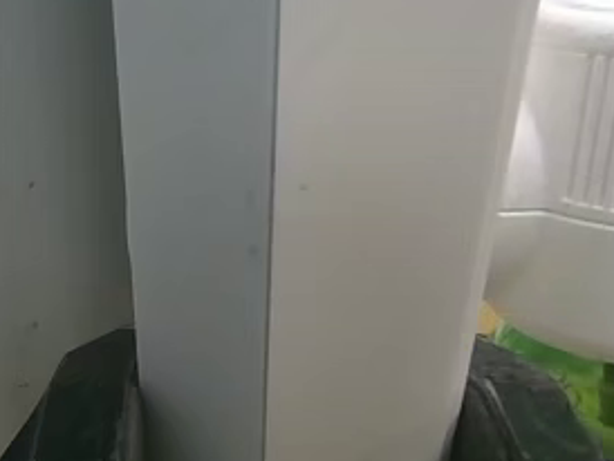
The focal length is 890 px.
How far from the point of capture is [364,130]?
0.062 meters

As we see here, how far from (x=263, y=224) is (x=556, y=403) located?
3.1cm

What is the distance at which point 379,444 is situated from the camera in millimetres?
73

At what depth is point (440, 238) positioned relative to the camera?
0.067 metres

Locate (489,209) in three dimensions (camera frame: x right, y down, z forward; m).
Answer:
(0.013, -0.001, 0.068)

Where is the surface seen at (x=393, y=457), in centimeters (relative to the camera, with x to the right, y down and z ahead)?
(0.7, 1.9, 7.4)

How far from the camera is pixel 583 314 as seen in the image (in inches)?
4.26

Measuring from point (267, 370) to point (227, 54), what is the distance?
2.5cm

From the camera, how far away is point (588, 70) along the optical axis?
0.098 m

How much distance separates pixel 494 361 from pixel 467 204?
2.2 cm

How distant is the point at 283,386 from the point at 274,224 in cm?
1.4

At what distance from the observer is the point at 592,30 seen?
9.7cm

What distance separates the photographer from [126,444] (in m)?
0.069

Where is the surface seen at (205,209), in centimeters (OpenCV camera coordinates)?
(-0.8, -0.2, 6.5)

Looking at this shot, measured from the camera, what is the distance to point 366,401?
71mm

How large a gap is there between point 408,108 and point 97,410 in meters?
0.035

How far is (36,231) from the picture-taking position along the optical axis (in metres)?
0.098
